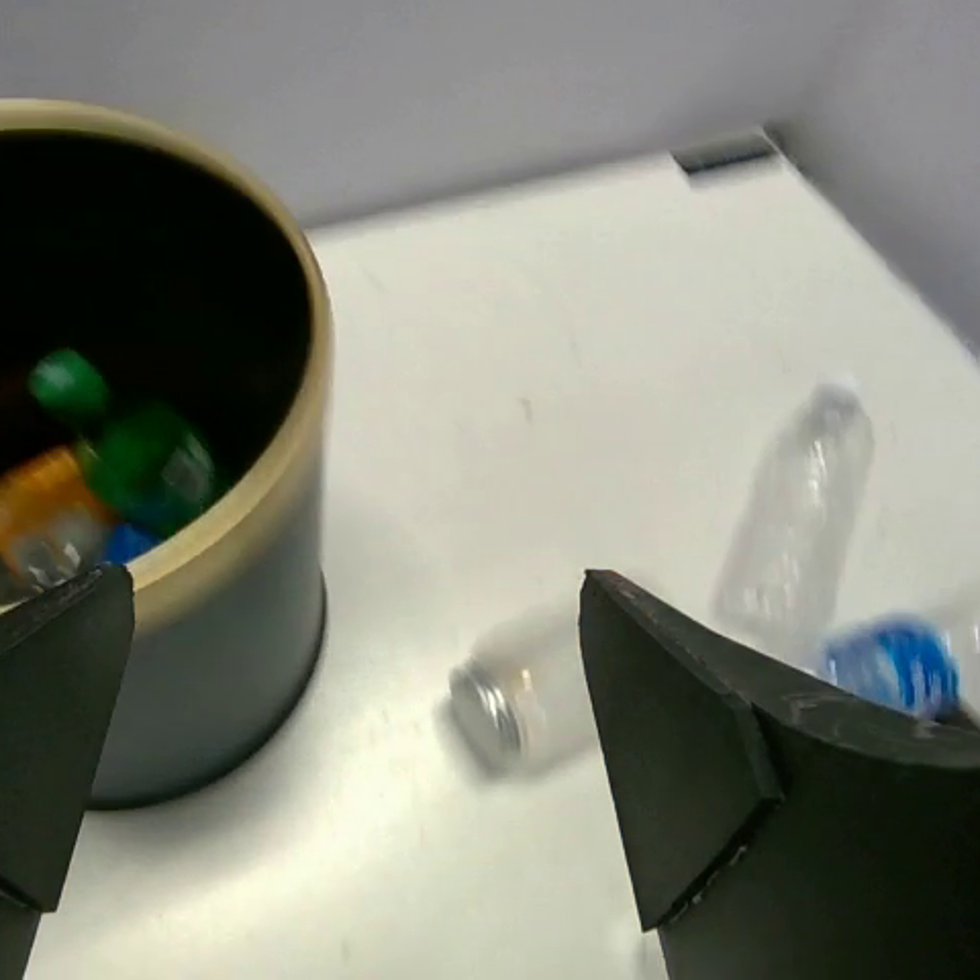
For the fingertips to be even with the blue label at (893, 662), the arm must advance 13.4 cm.
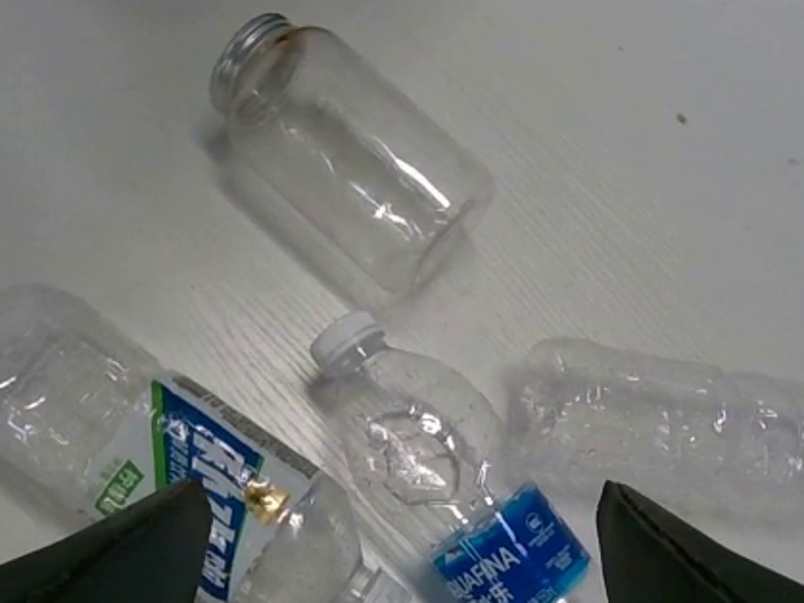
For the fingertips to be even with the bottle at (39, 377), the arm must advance 13.9 cm.
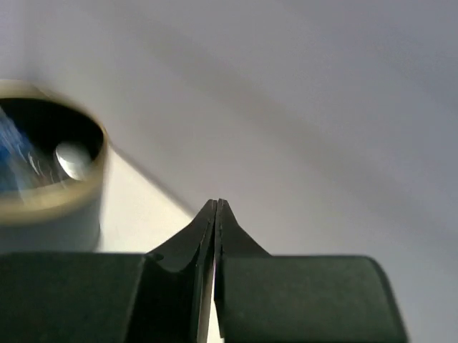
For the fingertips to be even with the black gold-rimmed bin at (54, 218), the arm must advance 10.8 cm.
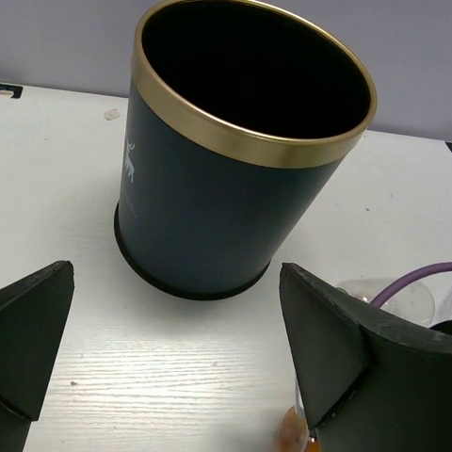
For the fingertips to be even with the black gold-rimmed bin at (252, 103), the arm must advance 32.8 cm.
